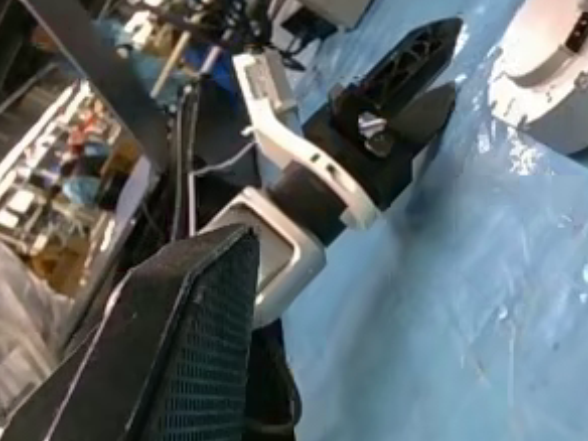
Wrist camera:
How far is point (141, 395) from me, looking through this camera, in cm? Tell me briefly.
Point (141, 395) is at a depth of 6.9 cm.
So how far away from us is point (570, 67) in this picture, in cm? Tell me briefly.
Point (570, 67) sits 27.8 cm from the camera.
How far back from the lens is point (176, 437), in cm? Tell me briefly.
The depth of point (176, 437) is 7.2 cm.
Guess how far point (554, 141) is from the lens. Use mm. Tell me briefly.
The depth of point (554, 141) is 301 mm.
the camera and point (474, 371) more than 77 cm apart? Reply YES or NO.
NO
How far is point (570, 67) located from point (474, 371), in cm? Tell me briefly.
Straight-line distance, point (570, 67) to point (474, 371): 12.4 cm.
